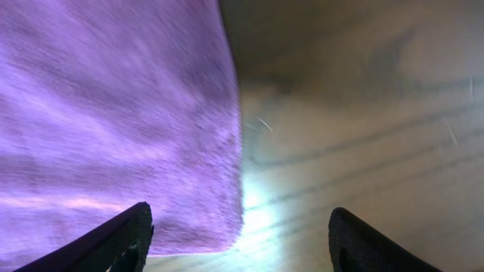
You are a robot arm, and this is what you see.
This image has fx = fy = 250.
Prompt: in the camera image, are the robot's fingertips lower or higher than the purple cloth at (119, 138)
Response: The robot's fingertips are lower in the camera image.

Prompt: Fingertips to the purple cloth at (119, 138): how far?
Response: The fingertips are 9.7 cm from the purple cloth at (119, 138).

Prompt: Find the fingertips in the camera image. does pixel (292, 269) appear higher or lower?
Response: Pixel (292, 269) is lower in the camera image.

